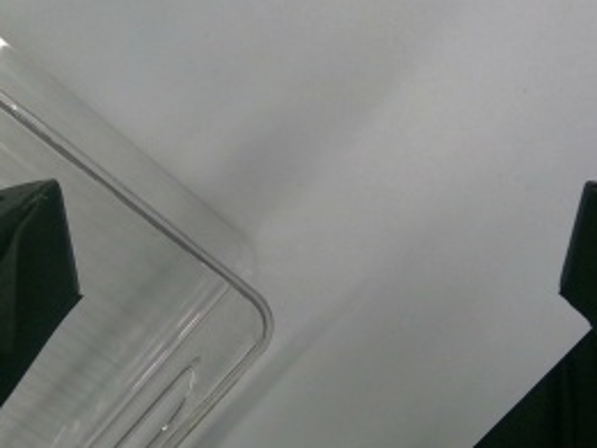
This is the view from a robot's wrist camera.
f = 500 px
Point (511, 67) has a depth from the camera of 7.6 inches.
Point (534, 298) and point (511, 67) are 3.8 inches apart.
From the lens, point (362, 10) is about 7.1 inches away.
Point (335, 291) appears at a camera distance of 7.9 inches.
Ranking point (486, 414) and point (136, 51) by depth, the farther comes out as point (486, 414).
